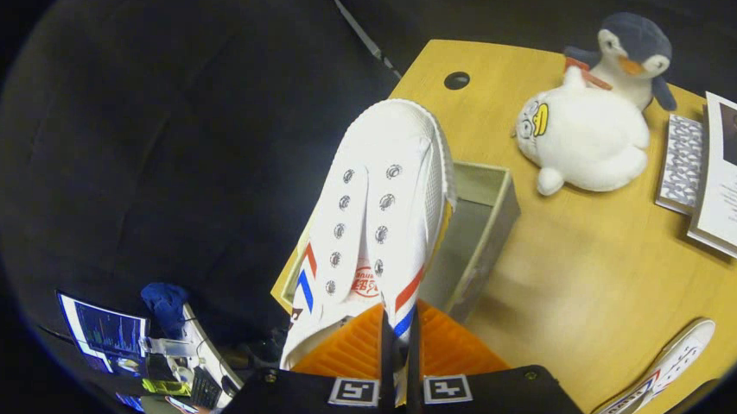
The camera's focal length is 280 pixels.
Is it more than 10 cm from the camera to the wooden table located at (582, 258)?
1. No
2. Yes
2
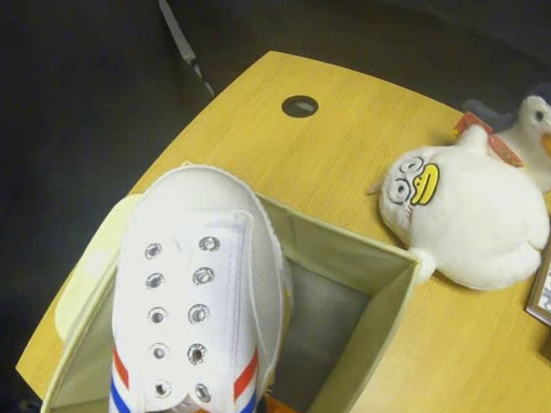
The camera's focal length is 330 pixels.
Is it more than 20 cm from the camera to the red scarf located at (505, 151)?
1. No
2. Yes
2
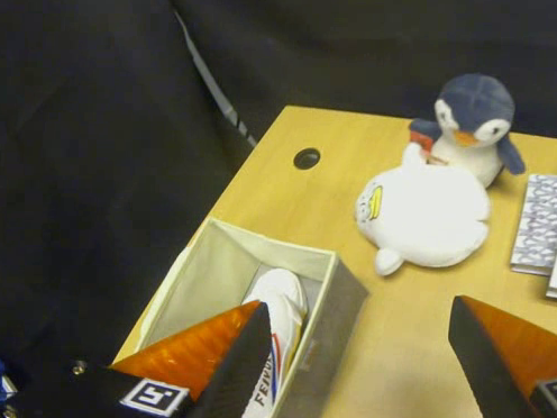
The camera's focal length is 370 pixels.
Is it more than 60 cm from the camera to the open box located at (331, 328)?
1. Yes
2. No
2
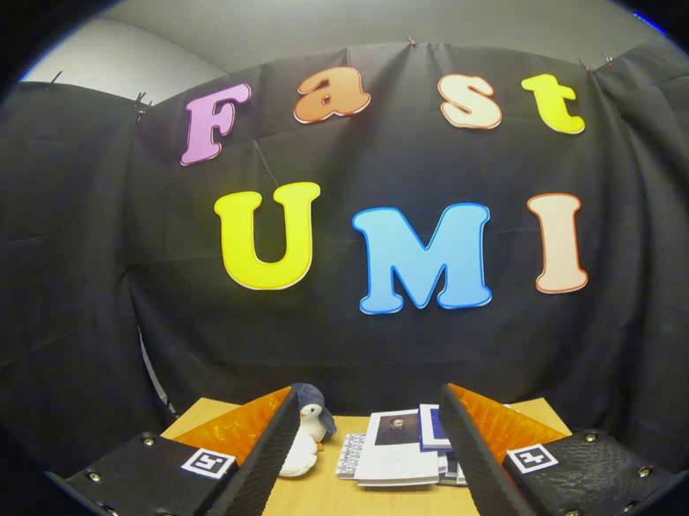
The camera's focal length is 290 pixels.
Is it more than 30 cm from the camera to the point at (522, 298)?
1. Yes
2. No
1
